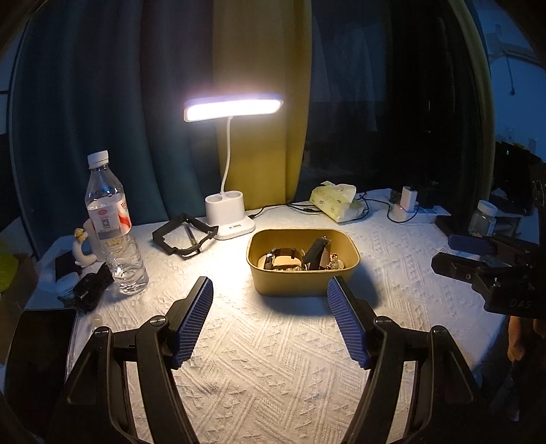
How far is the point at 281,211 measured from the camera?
0.56 metres

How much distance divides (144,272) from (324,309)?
11.22 inches

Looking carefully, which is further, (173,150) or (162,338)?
(173,150)

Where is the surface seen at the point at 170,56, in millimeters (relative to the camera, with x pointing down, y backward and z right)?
(-377, -324, -227)

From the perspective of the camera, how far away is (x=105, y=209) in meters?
0.21

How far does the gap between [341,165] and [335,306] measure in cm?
65.2

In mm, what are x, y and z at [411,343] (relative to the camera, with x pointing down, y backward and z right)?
(49, -61, 58)

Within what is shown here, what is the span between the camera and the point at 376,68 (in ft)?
1.95

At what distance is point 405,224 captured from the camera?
0.47 meters

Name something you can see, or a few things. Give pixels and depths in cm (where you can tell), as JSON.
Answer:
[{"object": "tan rectangular box", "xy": [290, 287], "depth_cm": 27.9}, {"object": "water bottle", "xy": [113, 225]}, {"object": "tissue pack", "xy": [336, 202], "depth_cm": 47.4}, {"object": "lit white desk lamp", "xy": [230, 219], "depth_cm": 47.3}]

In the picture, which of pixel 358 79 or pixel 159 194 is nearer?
pixel 159 194

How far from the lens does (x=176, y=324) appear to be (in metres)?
0.07

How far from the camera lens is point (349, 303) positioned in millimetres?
87

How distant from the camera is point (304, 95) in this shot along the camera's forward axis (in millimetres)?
428

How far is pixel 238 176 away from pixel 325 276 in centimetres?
34.9

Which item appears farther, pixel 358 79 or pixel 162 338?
pixel 358 79

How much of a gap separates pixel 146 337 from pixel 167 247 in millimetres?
360

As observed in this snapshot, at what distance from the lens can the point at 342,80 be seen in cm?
55.5
